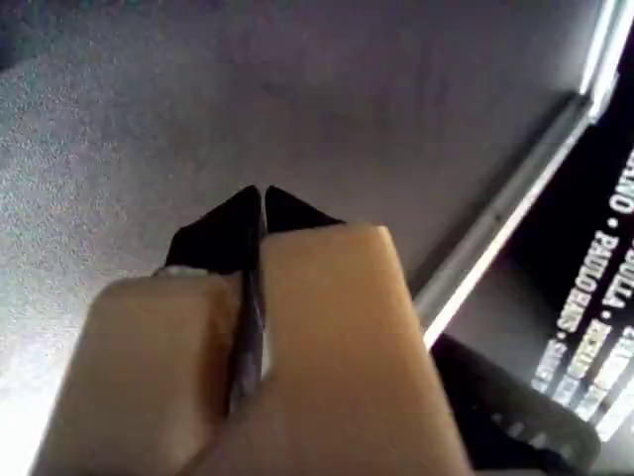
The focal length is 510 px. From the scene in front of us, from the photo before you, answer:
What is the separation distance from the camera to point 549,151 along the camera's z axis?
0.476m

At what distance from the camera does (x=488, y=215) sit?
1.478ft

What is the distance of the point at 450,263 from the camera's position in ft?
1.418

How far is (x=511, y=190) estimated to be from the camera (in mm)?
461
